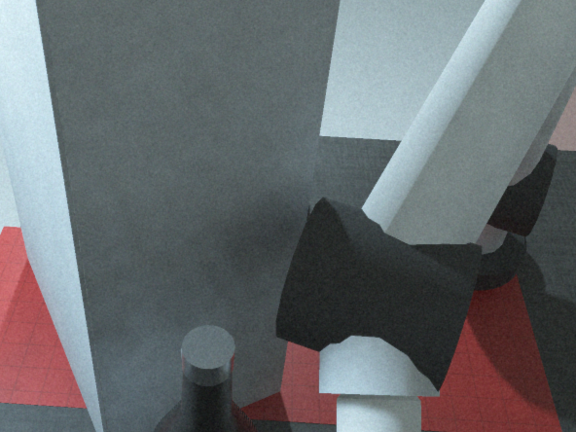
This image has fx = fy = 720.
**Identify the one closer to the camera: pixel (462, 272) or pixel (494, 263). Return JSON.**
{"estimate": "pixel (462, 272)"}

**Which of the two, pixel (488, 271) or pixel (162, 79), is further from the camera? Return JSON.**
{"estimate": "pixel (488, 271)"}

**how far is it pixel (494, 263) to pixel (488, 271)
[inches] Return JSON.**
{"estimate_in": 0.6}

**Could you work out the distance between pixel (162, 79) and pixel (417, 333)? [inches] Return JSON.**
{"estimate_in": 8.7}

**From where this photo was taken, how far away is pixel (417, 333)? [inches] Return JSON.**
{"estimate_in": 18.1}

**Estimate how far from the lens pixel (297, 316) is. [inches] Return JSON.**
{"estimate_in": 18.9}

